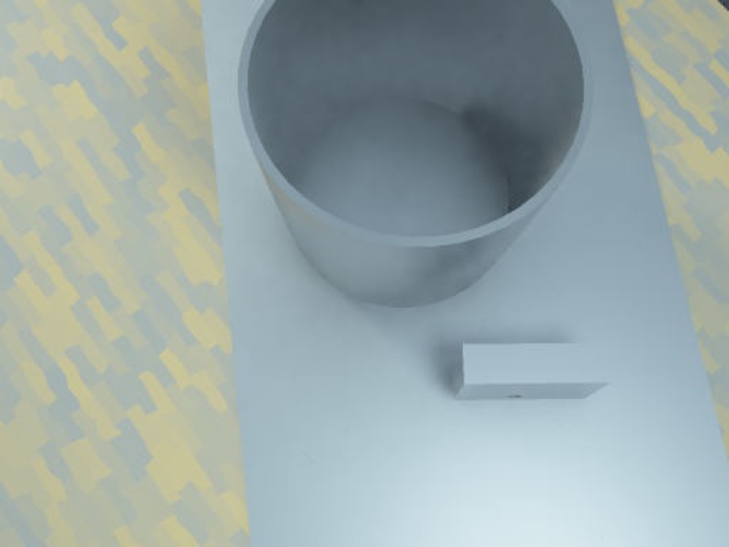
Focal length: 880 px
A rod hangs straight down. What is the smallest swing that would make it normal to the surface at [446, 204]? Approx. 0°.
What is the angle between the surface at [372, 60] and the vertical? Approx. 5°.
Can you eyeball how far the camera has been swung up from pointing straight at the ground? Approx. 17°.
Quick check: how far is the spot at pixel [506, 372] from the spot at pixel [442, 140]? Approx. 18.3 cm.
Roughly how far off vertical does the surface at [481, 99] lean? Approx. 5°.
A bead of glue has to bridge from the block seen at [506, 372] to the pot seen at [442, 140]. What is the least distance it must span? Approx. 3.6 cm.
